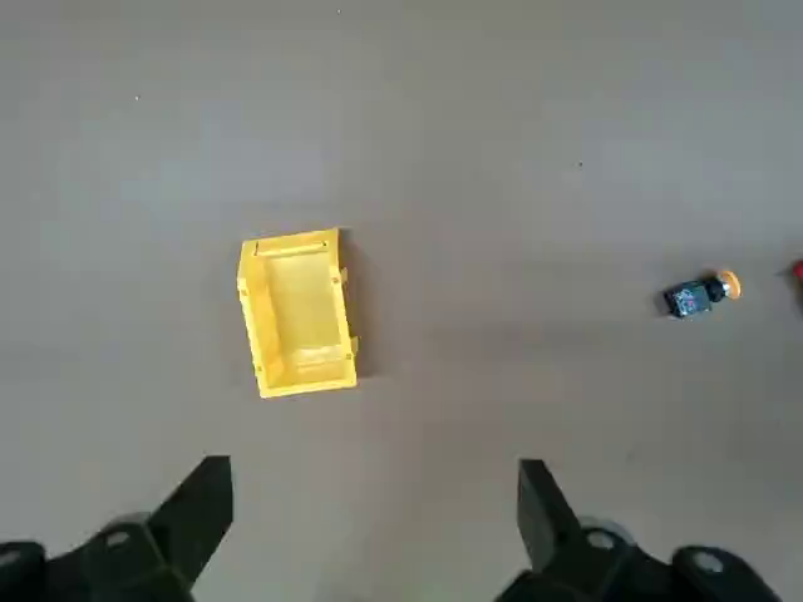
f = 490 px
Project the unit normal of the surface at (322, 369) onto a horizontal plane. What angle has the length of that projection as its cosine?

roughly 9°

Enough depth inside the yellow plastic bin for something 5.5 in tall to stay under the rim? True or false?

false

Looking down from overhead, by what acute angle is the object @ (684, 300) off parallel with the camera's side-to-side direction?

roughly 20°

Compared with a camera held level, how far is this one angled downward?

roughly 80°

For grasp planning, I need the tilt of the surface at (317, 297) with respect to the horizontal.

roughly 1°

